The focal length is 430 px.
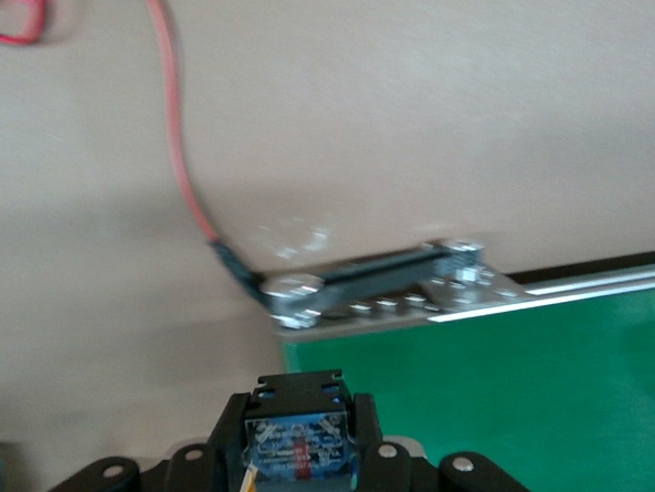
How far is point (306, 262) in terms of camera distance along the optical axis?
280 mm

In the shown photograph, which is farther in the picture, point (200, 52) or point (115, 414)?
point (115, 414)

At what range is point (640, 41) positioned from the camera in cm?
25.9

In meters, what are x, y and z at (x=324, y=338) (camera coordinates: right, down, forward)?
(-0.002, 0.048, 0.220)

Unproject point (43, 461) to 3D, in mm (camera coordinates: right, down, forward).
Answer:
(-205, 155, 303)

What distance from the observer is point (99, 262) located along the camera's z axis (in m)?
0.271

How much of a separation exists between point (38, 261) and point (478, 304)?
26.7 cm

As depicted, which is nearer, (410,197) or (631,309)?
(631,309)

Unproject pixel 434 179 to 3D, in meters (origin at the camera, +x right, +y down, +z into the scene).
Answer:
(0.068, -0.042, 0.272)

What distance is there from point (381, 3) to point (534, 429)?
0.844 feet

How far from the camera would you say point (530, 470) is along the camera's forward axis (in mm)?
245

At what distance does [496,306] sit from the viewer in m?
0.221

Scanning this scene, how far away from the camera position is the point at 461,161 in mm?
270

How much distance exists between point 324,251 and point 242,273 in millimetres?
54

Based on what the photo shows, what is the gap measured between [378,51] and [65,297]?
0.249 meters

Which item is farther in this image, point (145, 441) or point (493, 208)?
point (145, 441)

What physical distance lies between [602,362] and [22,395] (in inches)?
14.47

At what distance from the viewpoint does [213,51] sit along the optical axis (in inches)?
9.65

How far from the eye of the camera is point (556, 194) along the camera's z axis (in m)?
0.279

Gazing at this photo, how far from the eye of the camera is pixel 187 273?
0.276m

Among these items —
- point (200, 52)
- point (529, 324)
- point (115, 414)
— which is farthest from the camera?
point (115, 414)

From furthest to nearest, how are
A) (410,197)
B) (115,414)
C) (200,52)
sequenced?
(115,414) > (410,197) > (200,52)

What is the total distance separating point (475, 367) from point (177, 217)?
0.644 feet
